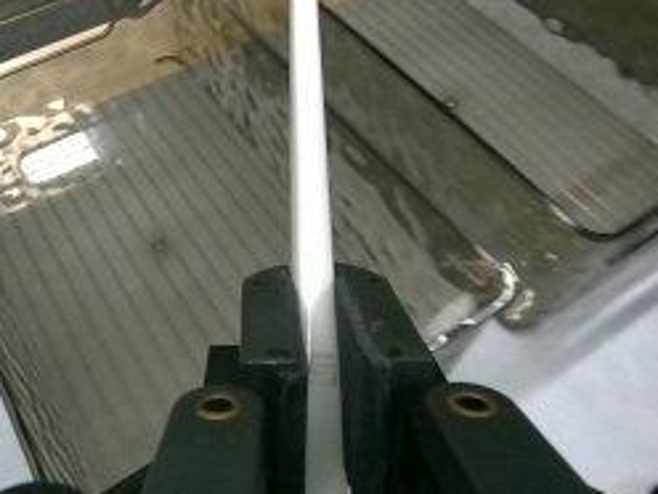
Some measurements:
Tell me how far into the scene point (439, 466) sits, measured from the camera.
(A) 66 millimetres
(B) 44 millimetres
(C) 20 millimetres
(D) 29 millimetres
A

Is it point (651, 229) or point (78, 306) that's farther from the camera?
(A) point (78, 306)
(B) point (651, 229)
A

distance from point (502, 343) to point (439, 466)?
(A) 52 millimetres
(B) 105 millimetres
(C) 26 millimetres
(D) 210 millimetres
D

From the camera, how far is point (502, 343)?
(A) 154 millimetres
(B) 265 millimetres
B

